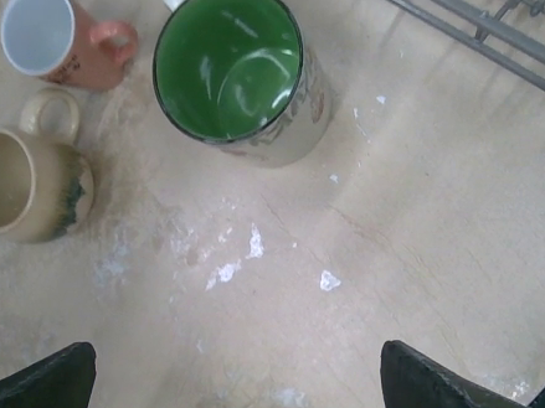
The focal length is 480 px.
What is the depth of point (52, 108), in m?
0.42
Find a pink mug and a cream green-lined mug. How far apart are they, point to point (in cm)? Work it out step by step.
Pink mug: at (54, 44), depth ≈ 39.3 cm
Cream green-lined mug: at (238, 78), depth ≈ 40.2 cm
Offset in the image plane ≈ 15.4 cm
Depth offset = 40.2 - 39.3 = 0.9 cm
Total distance = sqrt(offset in the image plane^2 + depth offset^2) = sqrt(15.4^2 + 0.9^2) = 15.4 cm
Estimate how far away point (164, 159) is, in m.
0.44
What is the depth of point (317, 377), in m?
0.41
